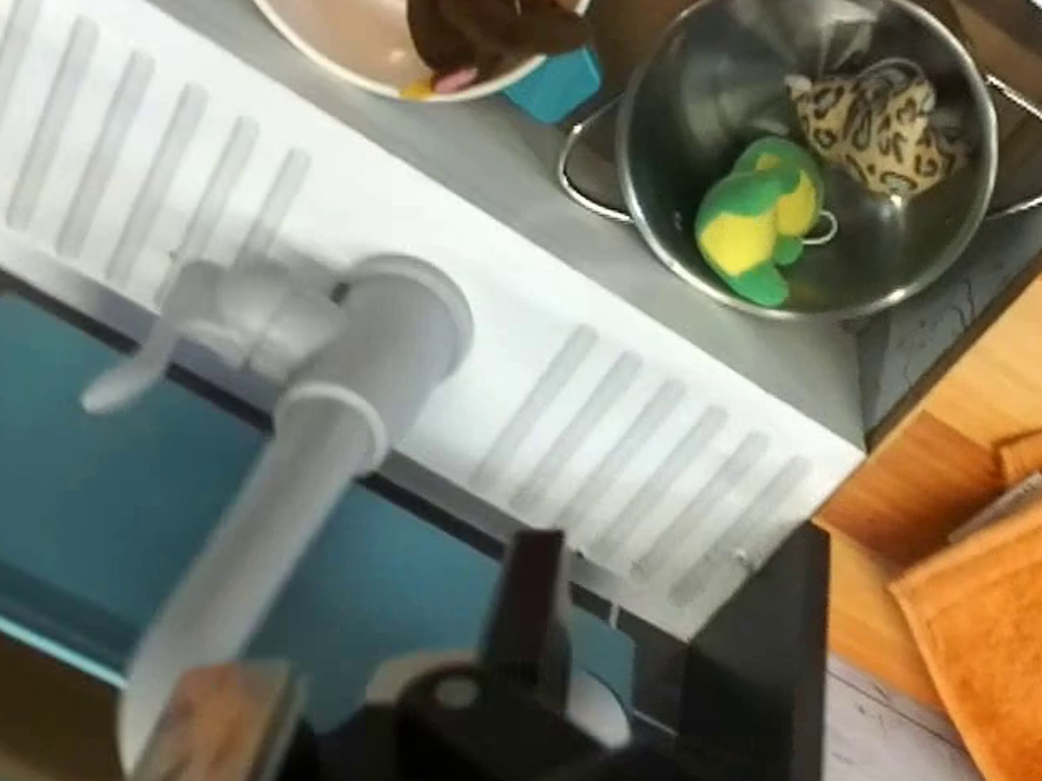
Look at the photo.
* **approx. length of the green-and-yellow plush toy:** 6 cm
